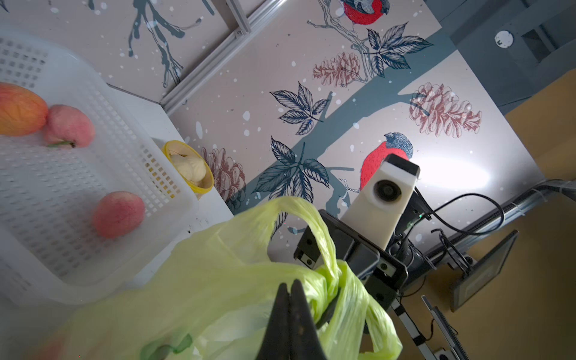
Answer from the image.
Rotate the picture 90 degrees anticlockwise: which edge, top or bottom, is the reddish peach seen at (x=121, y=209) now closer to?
bottom
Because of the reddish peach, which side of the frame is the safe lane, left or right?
right
